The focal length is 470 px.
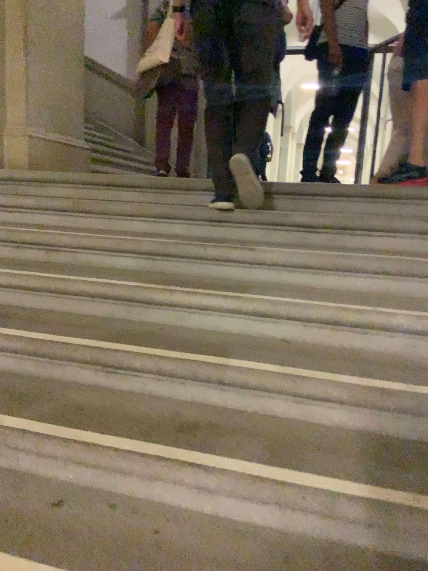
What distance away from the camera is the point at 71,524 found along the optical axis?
118 centimetres

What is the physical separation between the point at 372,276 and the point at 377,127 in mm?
1770

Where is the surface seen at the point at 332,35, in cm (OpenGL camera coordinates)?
(79, 161, -312)

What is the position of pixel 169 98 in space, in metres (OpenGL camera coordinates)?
(-0.37, 1.53, -3.98)

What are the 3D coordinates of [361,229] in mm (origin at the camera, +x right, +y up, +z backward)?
(698, 233, -2223)

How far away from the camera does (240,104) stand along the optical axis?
2285mm

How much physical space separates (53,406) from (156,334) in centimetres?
45

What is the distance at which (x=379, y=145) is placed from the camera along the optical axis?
3287mm

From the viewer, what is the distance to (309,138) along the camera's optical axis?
350 cm

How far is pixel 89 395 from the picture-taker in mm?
1581

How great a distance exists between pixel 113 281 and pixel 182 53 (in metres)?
2.64

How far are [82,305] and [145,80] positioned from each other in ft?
8.53

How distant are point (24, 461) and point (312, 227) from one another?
1599mm

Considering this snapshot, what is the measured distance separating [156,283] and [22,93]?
2.10 metres

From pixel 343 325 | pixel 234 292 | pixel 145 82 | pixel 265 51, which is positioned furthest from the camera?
pixel 145 82

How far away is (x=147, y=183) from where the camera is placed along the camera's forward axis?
114 inches

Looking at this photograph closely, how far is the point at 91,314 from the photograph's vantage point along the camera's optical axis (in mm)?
1882

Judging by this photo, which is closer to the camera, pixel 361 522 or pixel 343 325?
pixel 361 522

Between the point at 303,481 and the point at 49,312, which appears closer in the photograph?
the point at 303,481

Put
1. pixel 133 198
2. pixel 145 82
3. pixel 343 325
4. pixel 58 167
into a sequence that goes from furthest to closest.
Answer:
1. pixel 145 82
2. pixel 58 167
3. pixel 133 198
4. pixel 343 325

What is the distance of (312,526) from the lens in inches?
46.5

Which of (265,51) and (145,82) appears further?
(145,82)

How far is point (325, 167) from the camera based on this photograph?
141 inches
